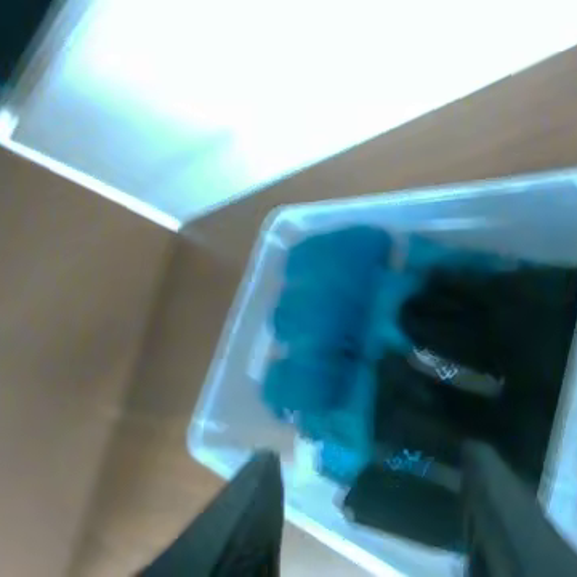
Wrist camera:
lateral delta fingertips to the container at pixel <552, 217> 13.9 cm to the right
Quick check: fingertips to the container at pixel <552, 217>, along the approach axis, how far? 28.4 cm
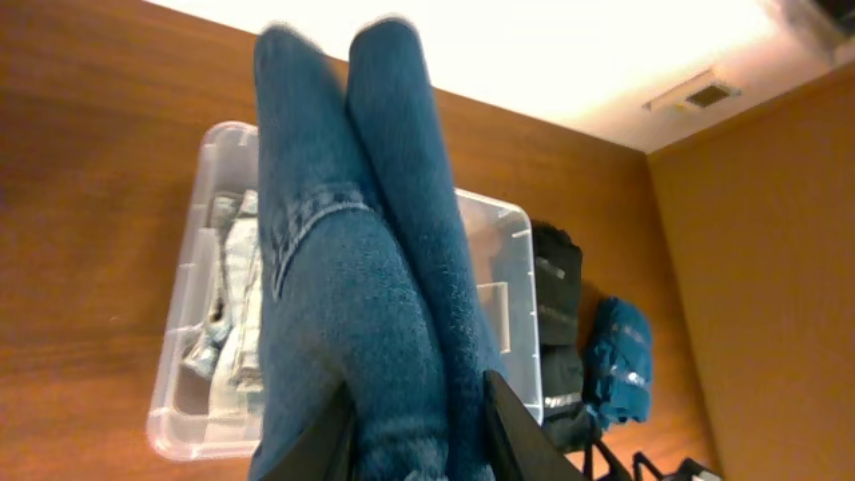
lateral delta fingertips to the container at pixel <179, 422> 18.8 cm to the left
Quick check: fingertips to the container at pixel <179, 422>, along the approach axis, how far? 16.0 cm
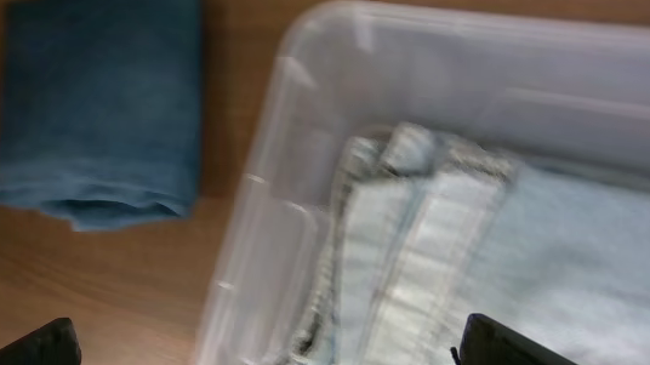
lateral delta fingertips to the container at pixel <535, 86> 11.6 cm to the right
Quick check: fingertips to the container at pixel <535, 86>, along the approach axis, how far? 10.7 cm
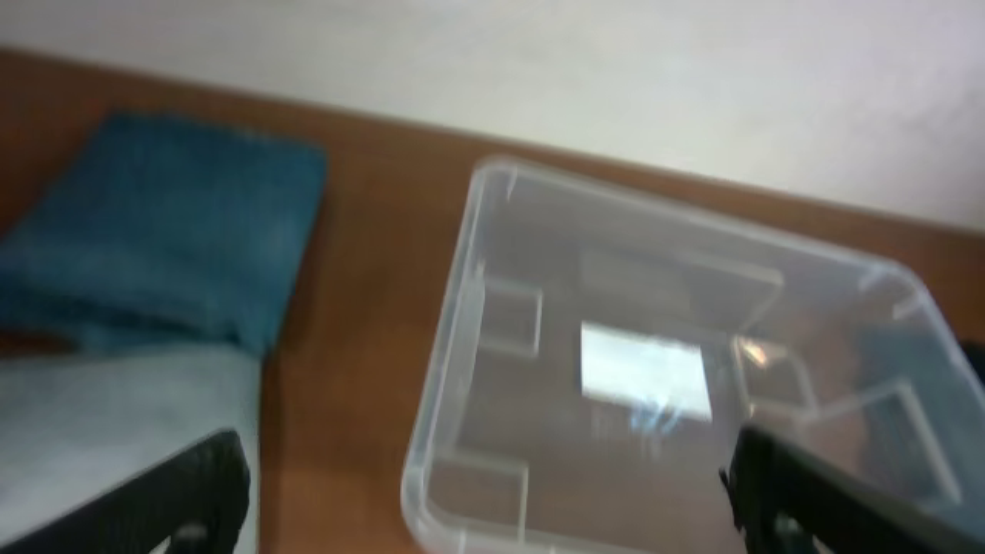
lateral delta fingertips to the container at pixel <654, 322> 15.9 cm to the right
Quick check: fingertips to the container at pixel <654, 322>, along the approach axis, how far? 35.8 cm
